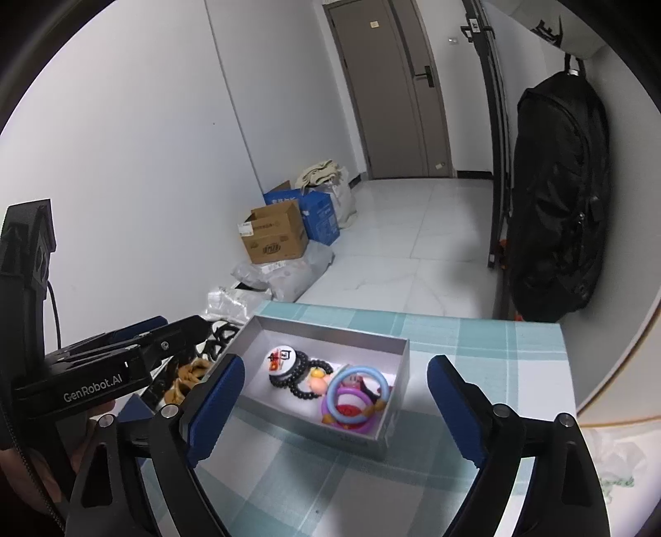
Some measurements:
closer to camera: pixel (x=375, y=157) or pixel (x=369, y=228)?
=> Pixel (x=369, y=228)
How far from pixel (x=375, y=157) is pixel (x=206, y=193)?
=> 1.82 m
Tell me the distance from the viewpoint to pixel (x=206, y=193).
=> 0.96 m
Please tell me the depth of pixel (x=458, y=96) as seen from the camera.
=> 1.51 m
What distance separates pixel (x=341, y=194) from the camera?
=> 1.47 m
